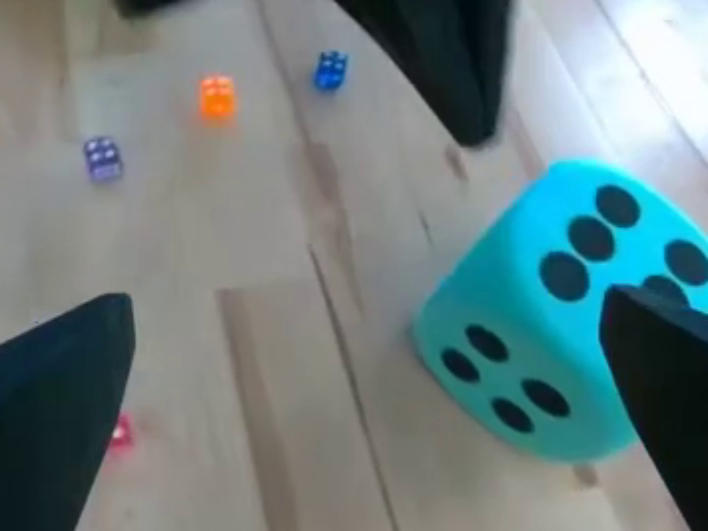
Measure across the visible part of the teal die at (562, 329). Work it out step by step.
True size: about 10.7 cm
Edges: (485, 426), (666, 200)
Size in pixels = sqrt((666 - 485)^2 + (426 - 200)^2) = 290 px
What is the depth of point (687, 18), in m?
0.410
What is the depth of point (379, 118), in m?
0.325
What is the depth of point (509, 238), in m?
0.208
